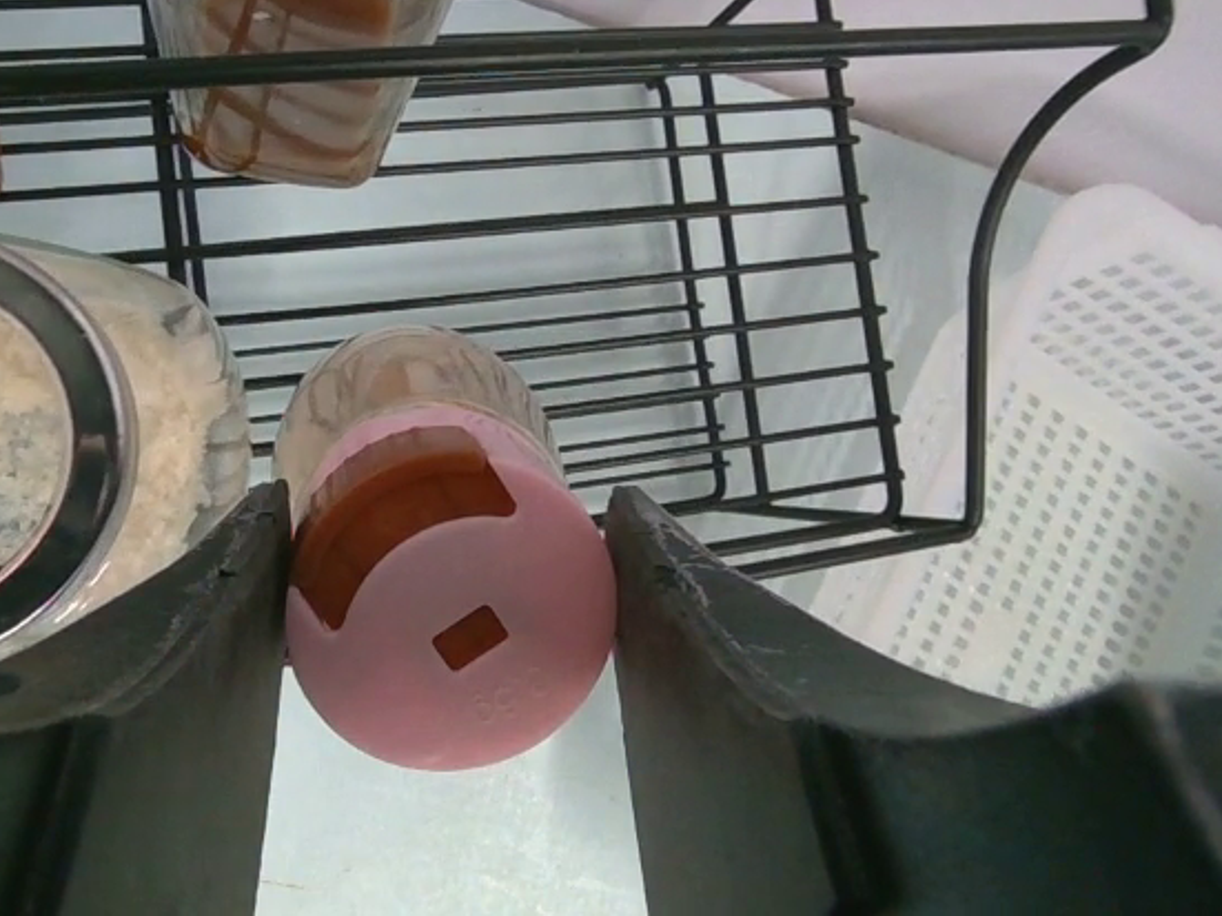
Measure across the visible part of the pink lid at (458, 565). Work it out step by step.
True size ~ 4.9 cm
Opposite edges: (426, 769), (482, 416)
Apparent size = sqrt((482 - 426)**2 + (769 - 416)**2) = 357 px
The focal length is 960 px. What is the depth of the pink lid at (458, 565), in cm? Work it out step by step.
Depth = focal length * true size / apparent size = 960 * 4.9 / 357 = 13.2 cm
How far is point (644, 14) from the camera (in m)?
0.417
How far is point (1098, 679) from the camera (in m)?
0.470
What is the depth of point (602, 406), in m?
0.419
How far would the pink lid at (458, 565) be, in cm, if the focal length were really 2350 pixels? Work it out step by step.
Depth = focal length * true size / apparent size = 2350 * 4.9 / 357 = 32.3 cm
